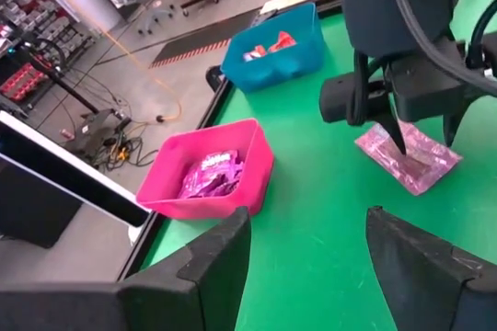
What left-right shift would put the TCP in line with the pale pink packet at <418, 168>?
Right by 140 millimetres.
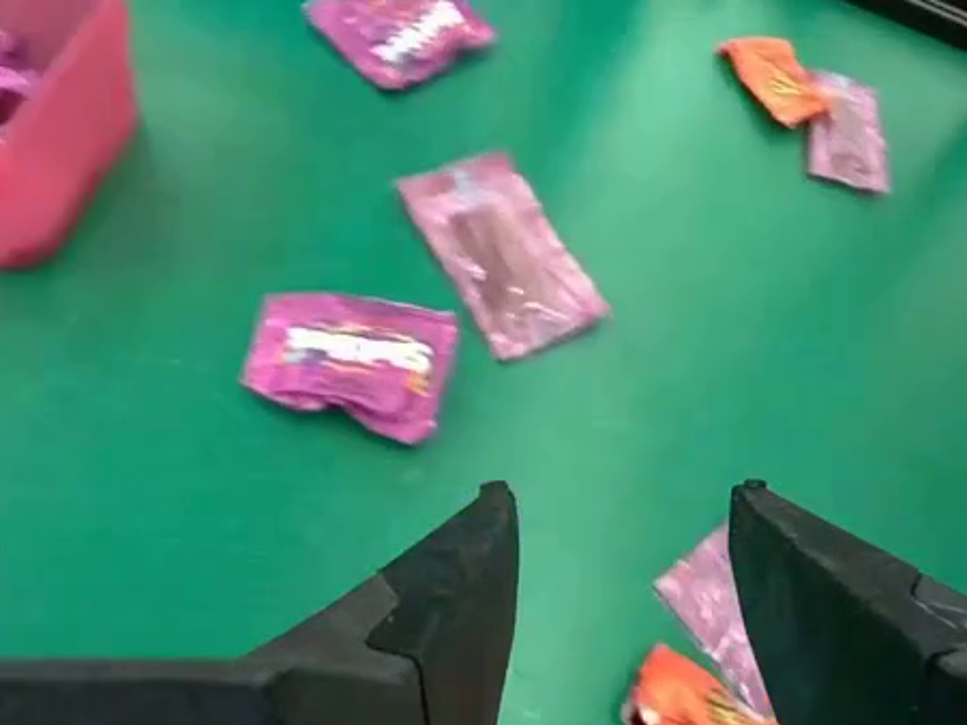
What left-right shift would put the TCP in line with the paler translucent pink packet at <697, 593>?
Right by 46 millimetres.
